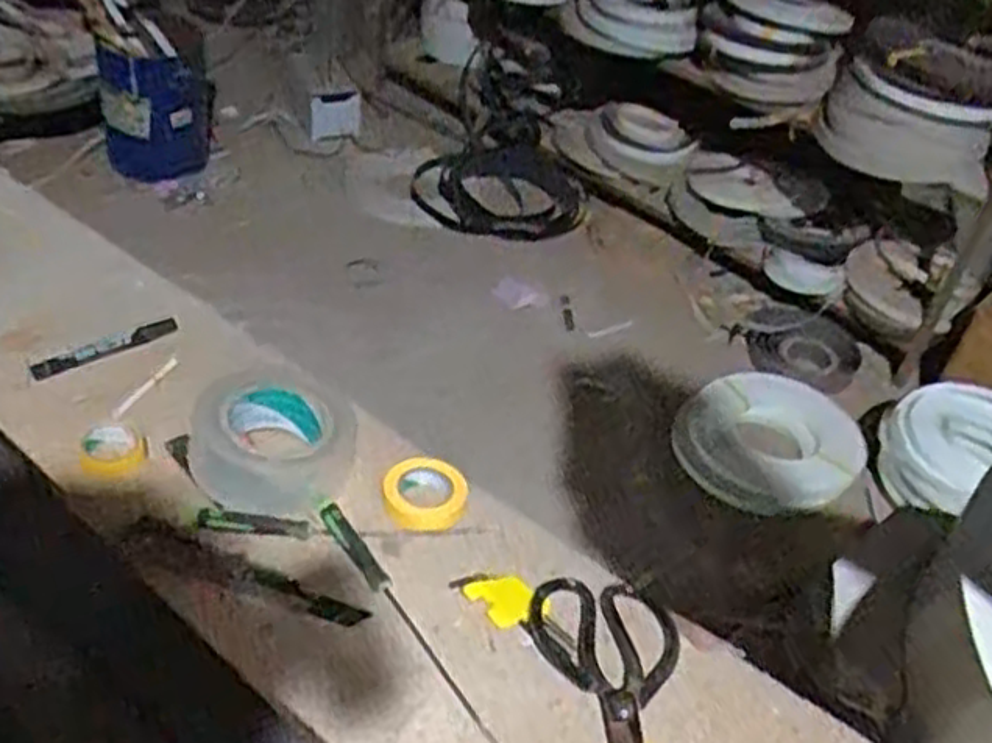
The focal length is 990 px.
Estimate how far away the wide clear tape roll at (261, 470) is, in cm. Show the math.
Endpoints: (187, 442), (357, 442)
Physical size ~ 13.4 cm
Size in the image = 357 - 187 = 170 px
Distance = focal length * physical size / size in the image = 990 * 13.4 / 170 = 78.0 cm
